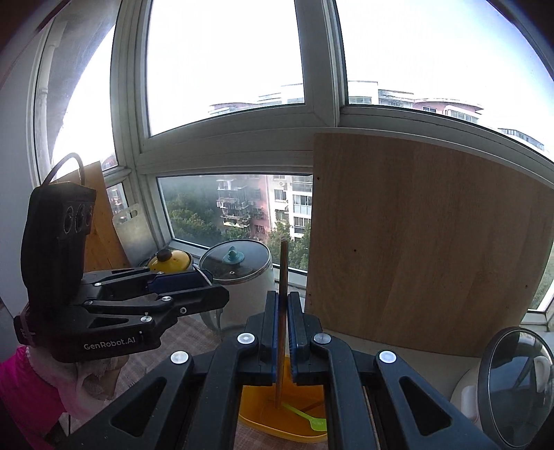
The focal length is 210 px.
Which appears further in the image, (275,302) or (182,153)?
(182,153)

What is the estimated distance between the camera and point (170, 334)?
1.468 ft

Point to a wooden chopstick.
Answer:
[283,267]

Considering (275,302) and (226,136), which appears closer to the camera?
(275,302)

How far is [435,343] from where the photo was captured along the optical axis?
1.090 ft

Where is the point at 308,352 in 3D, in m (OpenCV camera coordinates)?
(0.012, 0.044, 0.075)

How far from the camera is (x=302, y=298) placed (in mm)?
558

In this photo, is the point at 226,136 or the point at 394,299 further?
the point at 226,136

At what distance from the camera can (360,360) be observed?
0.069 m

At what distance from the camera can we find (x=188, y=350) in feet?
1.347

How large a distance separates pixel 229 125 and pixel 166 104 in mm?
314

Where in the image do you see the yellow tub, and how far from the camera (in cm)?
[253, 415], 25.2 cm

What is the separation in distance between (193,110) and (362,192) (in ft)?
1.622

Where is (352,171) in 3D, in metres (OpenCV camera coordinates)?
(0.122, -0.115, 0.325)

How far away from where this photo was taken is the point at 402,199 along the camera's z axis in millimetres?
299

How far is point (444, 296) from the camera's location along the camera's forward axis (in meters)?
0.301

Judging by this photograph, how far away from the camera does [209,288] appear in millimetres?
147

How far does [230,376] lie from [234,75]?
1.825 feet

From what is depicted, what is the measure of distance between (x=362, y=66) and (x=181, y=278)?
48.7 cm
